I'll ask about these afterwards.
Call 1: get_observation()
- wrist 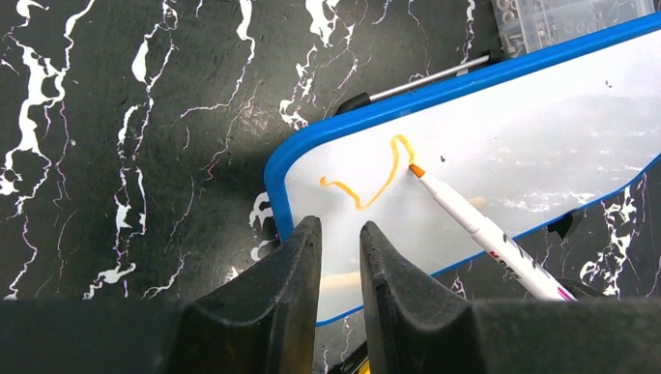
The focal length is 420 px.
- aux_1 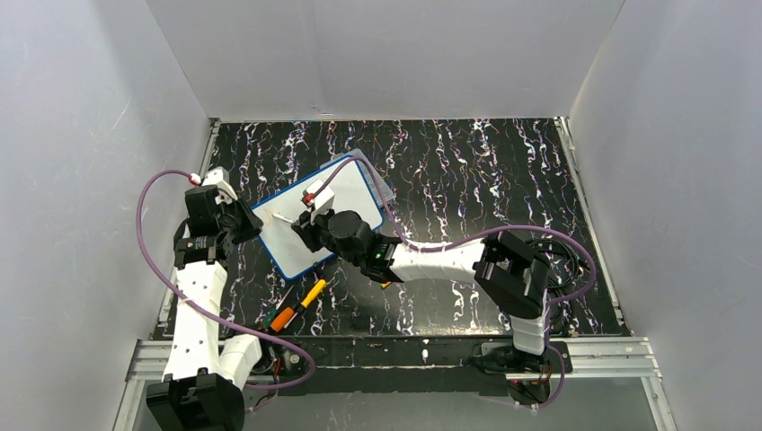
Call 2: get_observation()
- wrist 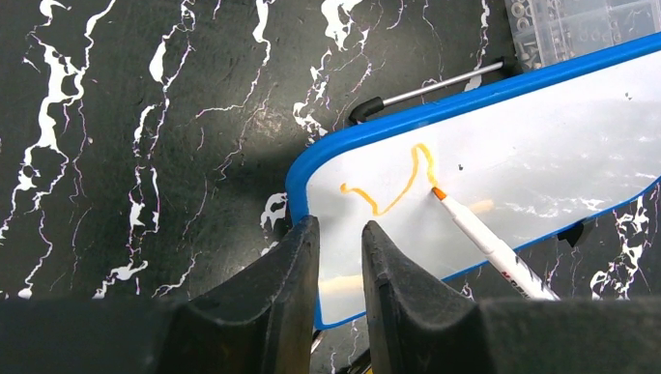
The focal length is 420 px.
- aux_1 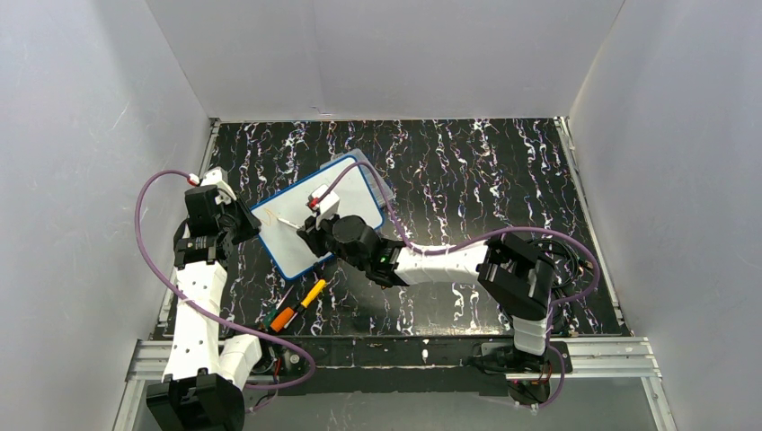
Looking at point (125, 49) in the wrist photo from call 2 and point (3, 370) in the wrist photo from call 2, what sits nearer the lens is point (3, 370) in the wrist photo from call 2.
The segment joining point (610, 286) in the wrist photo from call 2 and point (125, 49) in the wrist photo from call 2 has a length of 46.4 cm.
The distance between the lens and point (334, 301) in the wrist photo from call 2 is 23.0 cm.
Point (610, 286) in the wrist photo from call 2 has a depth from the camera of 39.7 cm.
